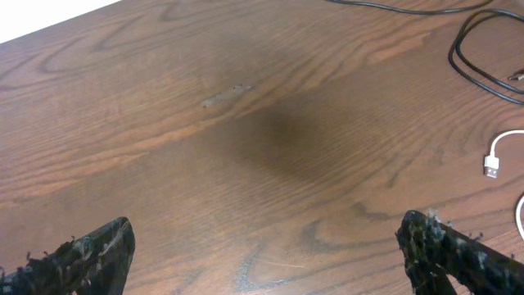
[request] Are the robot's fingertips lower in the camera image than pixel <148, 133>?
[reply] Yes.
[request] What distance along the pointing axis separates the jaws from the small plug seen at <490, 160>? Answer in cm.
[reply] The forward distance from the fingertips along the tool axis to the small plug seen at <490, 160> is 22.9 cm.
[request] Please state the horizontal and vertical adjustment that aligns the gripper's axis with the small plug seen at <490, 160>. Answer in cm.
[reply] Aligning the claw with the small plug seen at <490, 160> in the end effector's frame takes 29.4 cm to the right and 8.5 cm down.
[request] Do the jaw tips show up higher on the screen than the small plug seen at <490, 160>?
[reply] No.
